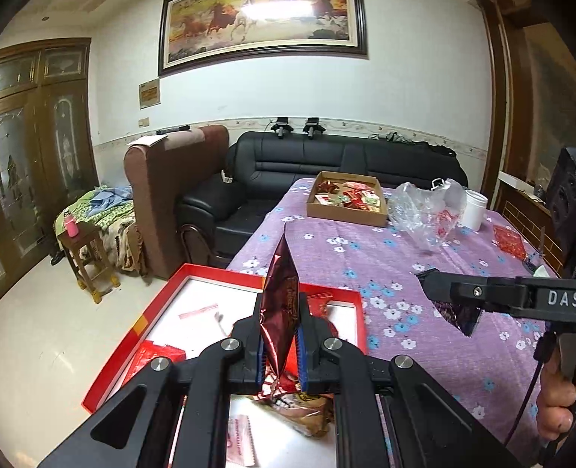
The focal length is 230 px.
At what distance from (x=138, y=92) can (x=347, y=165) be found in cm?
225.8

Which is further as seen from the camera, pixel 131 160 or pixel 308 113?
pixel 308 113

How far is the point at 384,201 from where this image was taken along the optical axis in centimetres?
59.3

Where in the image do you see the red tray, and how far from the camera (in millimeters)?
(153, 312), 246 millimeters

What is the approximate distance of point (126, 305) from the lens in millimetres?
1162

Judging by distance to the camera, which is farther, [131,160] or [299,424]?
[131,160]

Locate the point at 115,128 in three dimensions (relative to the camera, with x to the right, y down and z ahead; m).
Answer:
(-2.034, -1.281, 1.983)

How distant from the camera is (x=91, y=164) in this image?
211.6cm

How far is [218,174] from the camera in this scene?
1653 mm

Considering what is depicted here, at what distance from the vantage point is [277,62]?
1479 mm

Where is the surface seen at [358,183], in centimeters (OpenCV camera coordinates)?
(24.1, -17.2, 75.1)

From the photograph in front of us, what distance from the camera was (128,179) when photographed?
1061 millimetres

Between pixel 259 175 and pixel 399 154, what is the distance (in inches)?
40.57

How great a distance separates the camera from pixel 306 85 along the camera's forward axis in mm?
1540

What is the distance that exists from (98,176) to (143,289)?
7.279 feet

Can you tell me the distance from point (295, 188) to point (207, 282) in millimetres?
489

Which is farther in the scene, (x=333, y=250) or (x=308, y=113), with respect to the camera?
(x=308, y=113)

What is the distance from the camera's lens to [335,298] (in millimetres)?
298
